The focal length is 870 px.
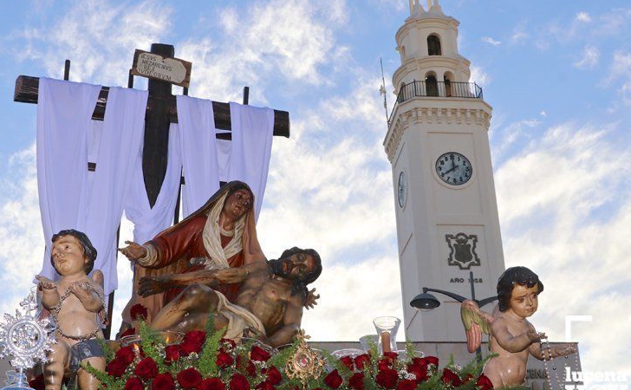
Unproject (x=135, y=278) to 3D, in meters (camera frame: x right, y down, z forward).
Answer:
(-1.83, 0.85, 8.78)

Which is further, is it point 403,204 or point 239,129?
point 403,204

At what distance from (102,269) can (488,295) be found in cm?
2574

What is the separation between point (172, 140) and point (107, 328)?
134 inches

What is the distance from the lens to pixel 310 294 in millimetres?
8474

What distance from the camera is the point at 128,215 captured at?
1171 cm

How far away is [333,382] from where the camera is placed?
5206 millimetres

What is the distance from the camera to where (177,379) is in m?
4.82

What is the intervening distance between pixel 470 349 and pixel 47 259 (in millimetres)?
6325

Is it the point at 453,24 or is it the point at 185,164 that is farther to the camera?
the point at 453,24

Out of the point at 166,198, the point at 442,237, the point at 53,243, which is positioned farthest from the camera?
the point at 442,237

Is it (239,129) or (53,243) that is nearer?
(53,243)

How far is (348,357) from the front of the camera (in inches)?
221

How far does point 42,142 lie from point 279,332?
545cm

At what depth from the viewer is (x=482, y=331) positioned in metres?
6.67

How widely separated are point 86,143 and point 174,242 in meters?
3.89

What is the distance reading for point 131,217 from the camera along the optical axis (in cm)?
1171

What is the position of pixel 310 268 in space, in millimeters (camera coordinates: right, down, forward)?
(-46, 705, 8350)

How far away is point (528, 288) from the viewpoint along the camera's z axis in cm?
662

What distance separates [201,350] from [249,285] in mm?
3230

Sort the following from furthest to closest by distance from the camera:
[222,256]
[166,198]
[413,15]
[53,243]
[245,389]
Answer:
[413,15]
[166,198]
[222,256]
[53,243]
[245,389]

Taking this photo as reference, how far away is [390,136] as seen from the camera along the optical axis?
141 ft

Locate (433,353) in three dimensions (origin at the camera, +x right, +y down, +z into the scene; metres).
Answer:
(2.02, 2.71, 14.90)
